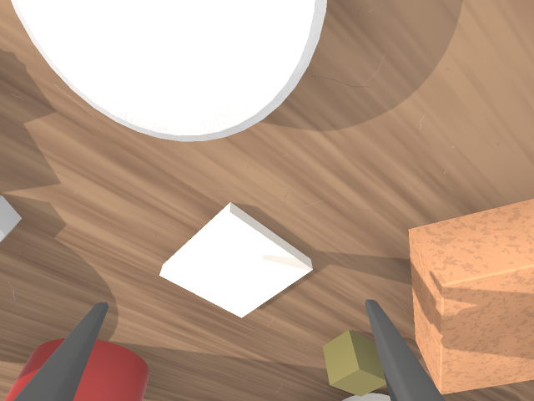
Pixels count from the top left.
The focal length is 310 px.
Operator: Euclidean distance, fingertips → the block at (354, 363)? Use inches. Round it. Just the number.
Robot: 5
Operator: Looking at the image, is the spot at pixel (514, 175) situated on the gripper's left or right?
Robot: right
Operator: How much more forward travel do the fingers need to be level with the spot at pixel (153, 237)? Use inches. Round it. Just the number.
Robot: 2
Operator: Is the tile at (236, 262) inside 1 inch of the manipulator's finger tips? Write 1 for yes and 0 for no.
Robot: 0
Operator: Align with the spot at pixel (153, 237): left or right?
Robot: left
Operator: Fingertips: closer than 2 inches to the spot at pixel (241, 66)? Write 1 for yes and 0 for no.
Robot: 0
